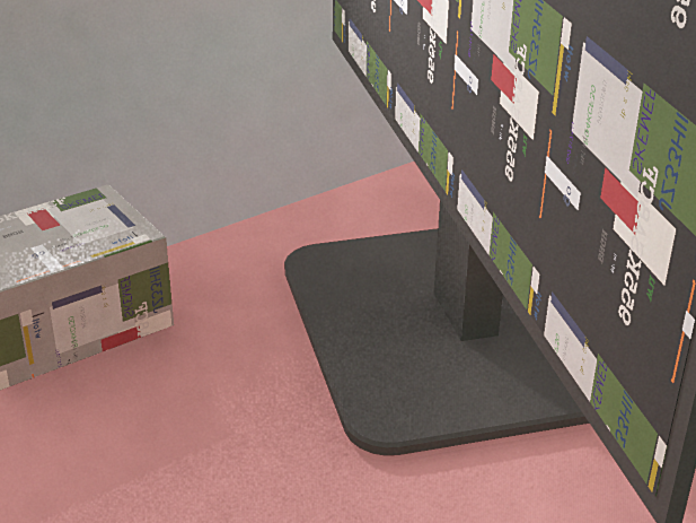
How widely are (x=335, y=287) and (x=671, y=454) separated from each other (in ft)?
1.14

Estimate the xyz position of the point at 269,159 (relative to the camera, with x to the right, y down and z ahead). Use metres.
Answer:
(-0.090, -0.115, 1.229)

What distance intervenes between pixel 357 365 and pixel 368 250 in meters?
0.13

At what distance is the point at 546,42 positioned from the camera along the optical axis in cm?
48.4

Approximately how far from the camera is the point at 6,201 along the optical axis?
105.1cm

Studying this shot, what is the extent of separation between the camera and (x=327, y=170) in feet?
4.24

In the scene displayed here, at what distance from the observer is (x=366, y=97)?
1.28 metres

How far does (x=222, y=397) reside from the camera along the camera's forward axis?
655 mm

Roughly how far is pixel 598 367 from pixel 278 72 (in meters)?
0.77

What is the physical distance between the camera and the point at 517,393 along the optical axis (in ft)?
2.12

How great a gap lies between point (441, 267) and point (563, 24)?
0.876ft

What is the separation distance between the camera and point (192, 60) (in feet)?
3.63

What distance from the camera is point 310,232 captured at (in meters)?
0.82

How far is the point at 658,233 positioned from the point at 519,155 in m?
0.13

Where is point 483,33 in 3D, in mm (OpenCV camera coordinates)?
(69, -117, 557)

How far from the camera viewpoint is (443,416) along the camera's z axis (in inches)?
24.72

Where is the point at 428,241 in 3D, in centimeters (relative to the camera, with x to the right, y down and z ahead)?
(5.8, -1.5, 79.0)
